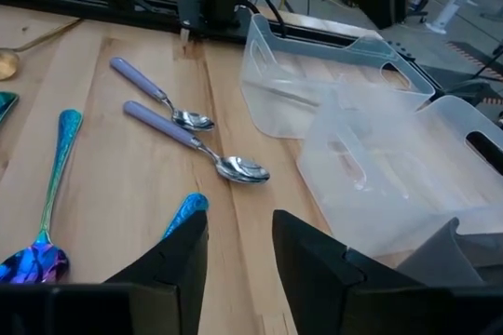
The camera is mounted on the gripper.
Operator: If the gripper moved a little to the right in this view, would it get closer to the pale blue handle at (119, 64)?
Robot: No
Operator: Which edge of the pale blue handle, right or left as the camera sees it, should a person grab to hold it at the end farthest from the gripper?
Robot: Left
